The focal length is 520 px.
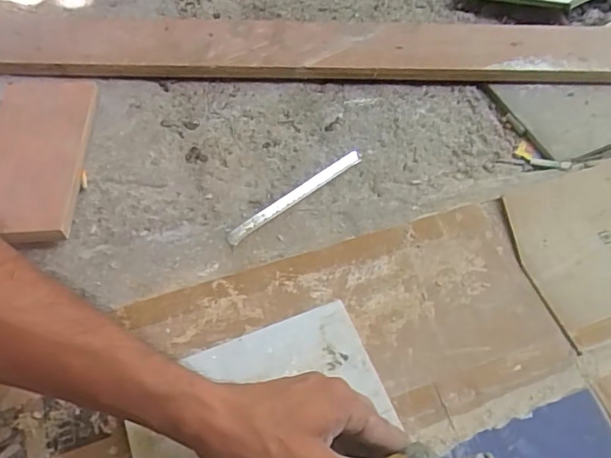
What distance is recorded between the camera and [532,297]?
49.3 centimetres

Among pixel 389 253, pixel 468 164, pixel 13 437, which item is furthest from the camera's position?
pixel 468 164

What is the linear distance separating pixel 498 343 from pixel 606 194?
8.42 inches

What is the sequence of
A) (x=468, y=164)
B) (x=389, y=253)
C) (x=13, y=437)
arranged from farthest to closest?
(x=468, y=164), (x=389, y=253), (x=13, y=437)

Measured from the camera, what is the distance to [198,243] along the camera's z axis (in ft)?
1.736

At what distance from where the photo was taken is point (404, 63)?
63.8cm

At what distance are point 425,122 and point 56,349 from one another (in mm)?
480

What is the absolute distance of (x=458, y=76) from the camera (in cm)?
64.5

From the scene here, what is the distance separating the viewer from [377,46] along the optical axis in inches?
25.52

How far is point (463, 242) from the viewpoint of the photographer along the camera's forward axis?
519 millimetres

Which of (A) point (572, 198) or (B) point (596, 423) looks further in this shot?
(A) point (572, 198)

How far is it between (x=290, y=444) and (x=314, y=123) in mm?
400

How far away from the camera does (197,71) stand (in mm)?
636

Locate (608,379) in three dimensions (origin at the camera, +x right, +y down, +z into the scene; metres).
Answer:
(0.255, 0.126, 0.455)

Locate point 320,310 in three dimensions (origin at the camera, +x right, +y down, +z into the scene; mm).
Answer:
(13, 72, 471)

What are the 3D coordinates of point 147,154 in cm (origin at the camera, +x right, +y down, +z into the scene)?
(-17.8, -8.5, 58.0)

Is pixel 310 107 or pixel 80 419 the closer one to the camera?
pixel 80 419

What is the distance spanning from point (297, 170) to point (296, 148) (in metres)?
0.032

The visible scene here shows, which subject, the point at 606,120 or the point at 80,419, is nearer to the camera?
the point at 80,419

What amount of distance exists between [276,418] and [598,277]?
14.05 inches

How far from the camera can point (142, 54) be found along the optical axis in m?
0.628

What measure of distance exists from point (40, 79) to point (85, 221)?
0.221m

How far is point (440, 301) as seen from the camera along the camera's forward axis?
491 millimetres
